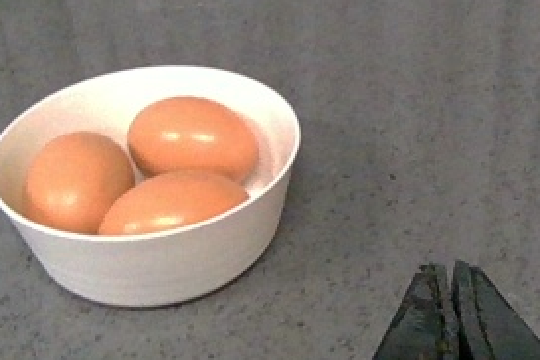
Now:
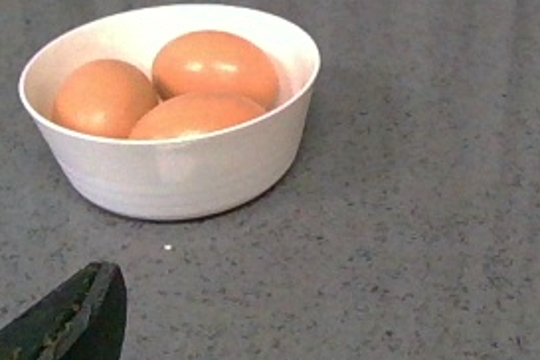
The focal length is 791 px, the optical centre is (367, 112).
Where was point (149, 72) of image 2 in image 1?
[123, 142]
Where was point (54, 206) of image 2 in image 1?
[25, 289]
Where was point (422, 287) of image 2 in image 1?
out of view
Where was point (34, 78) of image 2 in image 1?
[3, 158]
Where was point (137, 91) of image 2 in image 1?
[111, 168]
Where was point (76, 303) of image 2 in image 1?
on the gripper
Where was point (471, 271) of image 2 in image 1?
out of view
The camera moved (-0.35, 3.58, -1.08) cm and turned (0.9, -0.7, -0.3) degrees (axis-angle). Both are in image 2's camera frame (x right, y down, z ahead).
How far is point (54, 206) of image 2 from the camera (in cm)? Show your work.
In image 1: (25, 289)
Lens distortion: small
With the camera's turn undone = (25, 289) rotated by (-0.9, 0.7, 0.3) degrees = (34, 299)
Parallax in y = 299 - 206 = 93 px
Pixels from centre = 299 - 112 = 187 px
Depth = (focal length × move down - pixels from centre × move ahead) / parallax = (791 × 3.58 - 187 × (-1.08)) / 93 = (2831.78 - (-201.96)) / 93 = 3033.74 / 93 = 32.6 cm
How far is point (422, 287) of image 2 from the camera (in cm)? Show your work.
In image 1: out of view, so can't triangulate
Estimated depth ≈ 28.2 cm
